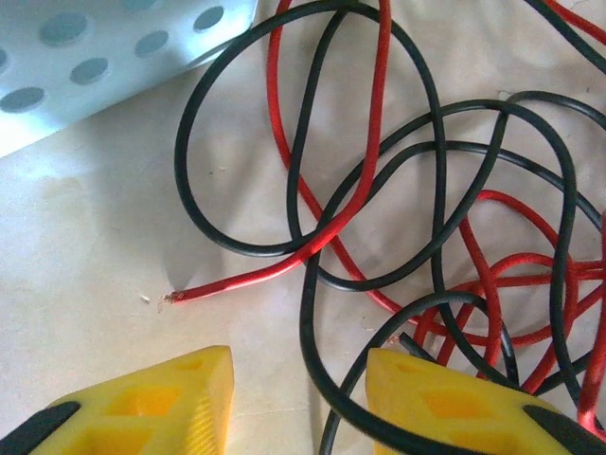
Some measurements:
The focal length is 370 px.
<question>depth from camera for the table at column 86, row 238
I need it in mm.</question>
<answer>approximately 98mm</answer>
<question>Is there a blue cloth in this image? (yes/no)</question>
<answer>no</answer>
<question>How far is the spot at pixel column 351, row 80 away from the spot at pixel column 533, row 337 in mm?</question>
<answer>approximately 102mm</answer>
